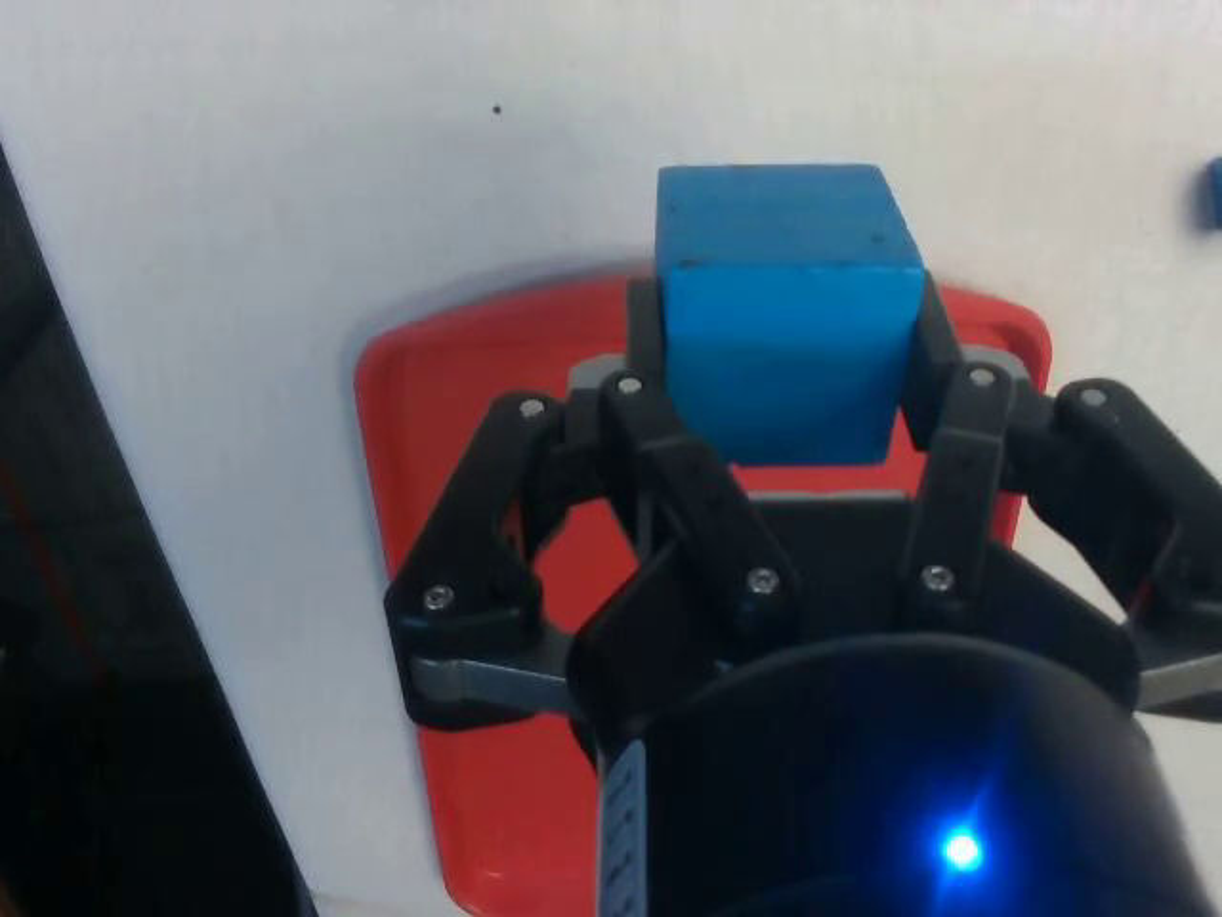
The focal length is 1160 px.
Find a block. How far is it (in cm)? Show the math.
Pixel: (783, 308)
Edges: (663, 315), (917, 315)
Span in pixels = 917 - 663 = 254 px
Real span ≈ 4.3 cm
Depth = focal length · real span / span in pixels = 1160 · 4.3 / 254 = 19.6 cm
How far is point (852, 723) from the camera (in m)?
0.11
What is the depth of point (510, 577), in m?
0.15
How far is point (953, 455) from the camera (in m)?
0.15
